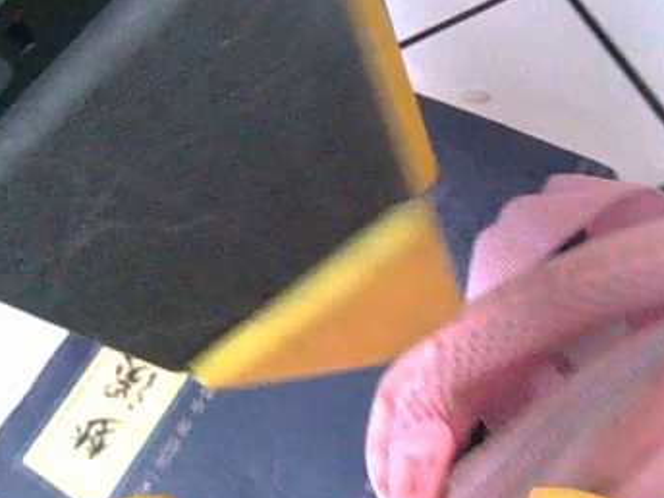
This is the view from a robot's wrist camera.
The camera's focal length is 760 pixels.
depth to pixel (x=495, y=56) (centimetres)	27.7
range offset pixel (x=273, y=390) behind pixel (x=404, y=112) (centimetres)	15.4
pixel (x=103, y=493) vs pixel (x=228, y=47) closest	pixel (x=228, y=47)
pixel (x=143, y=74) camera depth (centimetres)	7.2
